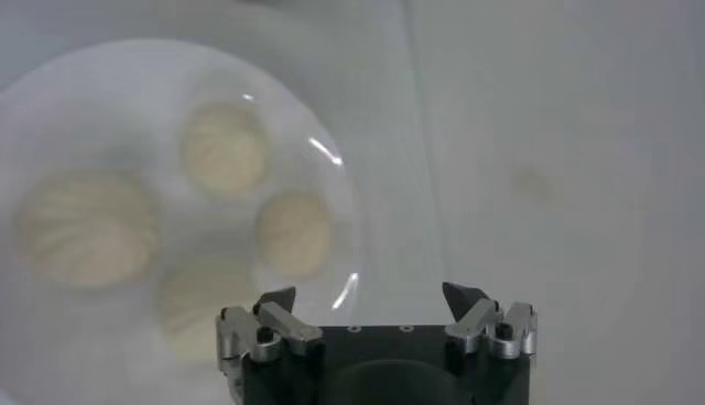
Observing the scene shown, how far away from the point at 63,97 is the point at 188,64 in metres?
0.096

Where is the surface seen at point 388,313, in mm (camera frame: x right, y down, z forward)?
(41, 128, 447)

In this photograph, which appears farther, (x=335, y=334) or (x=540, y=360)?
(x=540, y=360)

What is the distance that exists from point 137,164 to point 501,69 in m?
0.448

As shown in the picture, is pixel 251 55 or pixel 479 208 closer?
pixel 251 55

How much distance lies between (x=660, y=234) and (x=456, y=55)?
34.4 centimetres

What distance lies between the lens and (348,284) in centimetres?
40.5

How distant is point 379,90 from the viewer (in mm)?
510

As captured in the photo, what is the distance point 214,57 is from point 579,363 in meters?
0.520

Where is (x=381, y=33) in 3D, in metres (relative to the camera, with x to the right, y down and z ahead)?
(0.039, -0.261, 0.538)

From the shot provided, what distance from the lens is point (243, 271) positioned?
32.8 cm

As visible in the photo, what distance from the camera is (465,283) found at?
0.533 meters

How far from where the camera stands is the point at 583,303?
42.8 centimetres

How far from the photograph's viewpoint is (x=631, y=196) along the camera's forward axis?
39.3 cm

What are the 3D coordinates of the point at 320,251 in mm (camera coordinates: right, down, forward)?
(-38, 45, 388)

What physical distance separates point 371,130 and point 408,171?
0.274 feet

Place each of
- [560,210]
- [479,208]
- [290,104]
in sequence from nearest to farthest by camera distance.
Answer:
[290,104]
[560,210]
[479,208]

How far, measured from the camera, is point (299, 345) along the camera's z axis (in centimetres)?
14.5

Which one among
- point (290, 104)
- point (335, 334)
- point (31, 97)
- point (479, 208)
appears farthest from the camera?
point (479, 208)

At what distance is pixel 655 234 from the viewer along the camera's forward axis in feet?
1.244

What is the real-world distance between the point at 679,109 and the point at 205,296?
1.607 ft

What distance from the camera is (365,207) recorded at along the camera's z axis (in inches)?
17.76
